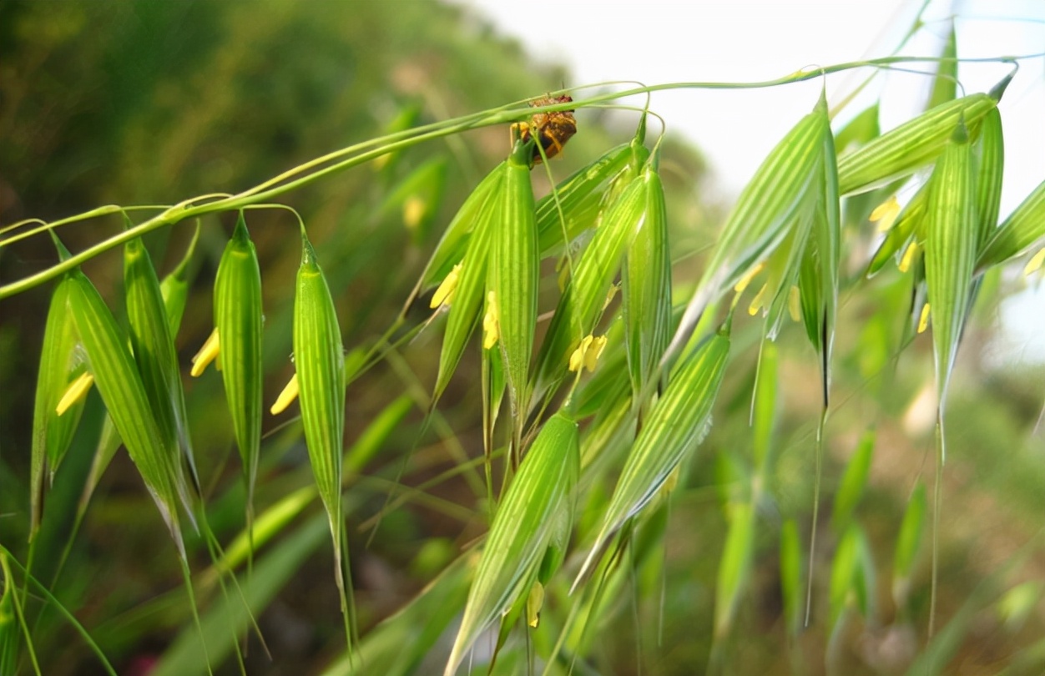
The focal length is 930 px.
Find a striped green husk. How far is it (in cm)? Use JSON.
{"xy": [319, 380], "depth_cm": 6.8}
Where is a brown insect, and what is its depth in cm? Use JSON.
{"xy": [547, 128], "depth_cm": 6.9}
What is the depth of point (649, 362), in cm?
7.0
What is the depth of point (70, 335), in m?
0.070
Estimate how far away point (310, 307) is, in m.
0.068
